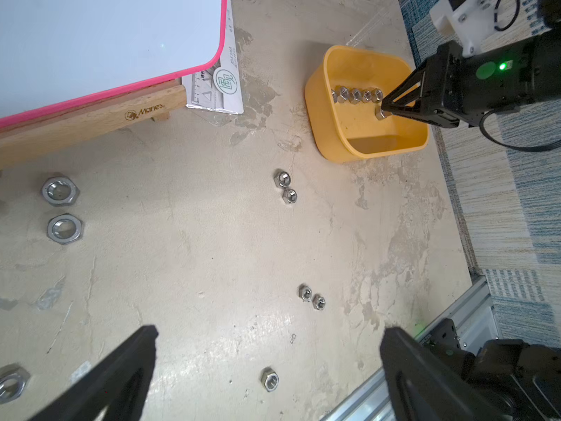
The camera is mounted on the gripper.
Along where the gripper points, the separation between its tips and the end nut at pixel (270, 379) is 10.2 centimetres.
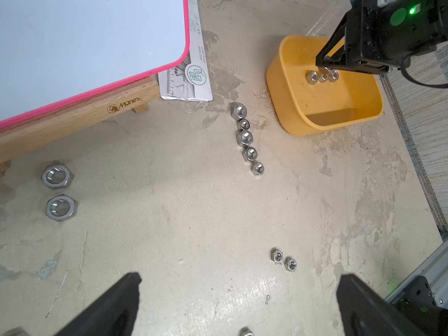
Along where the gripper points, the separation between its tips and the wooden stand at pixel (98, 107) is 14.6 centimetres.
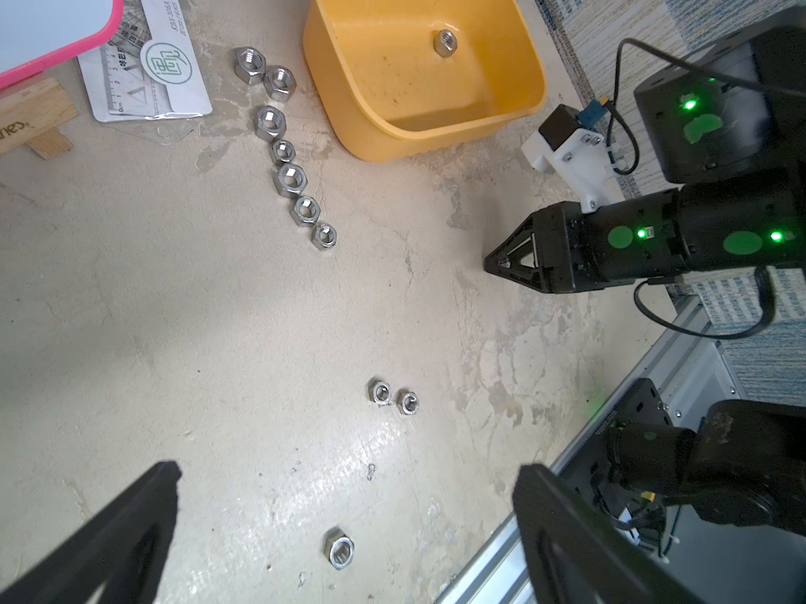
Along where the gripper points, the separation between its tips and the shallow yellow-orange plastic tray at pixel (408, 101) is 33.6 centimetres.
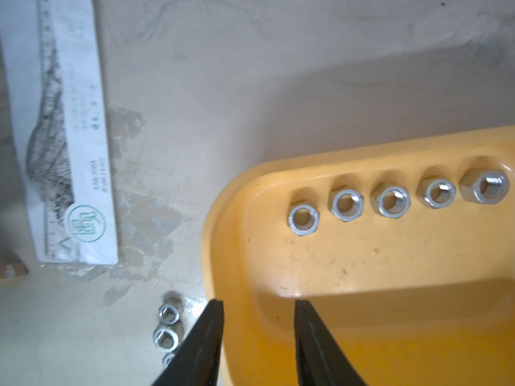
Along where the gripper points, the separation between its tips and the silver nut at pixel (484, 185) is 8.9 centimetres.
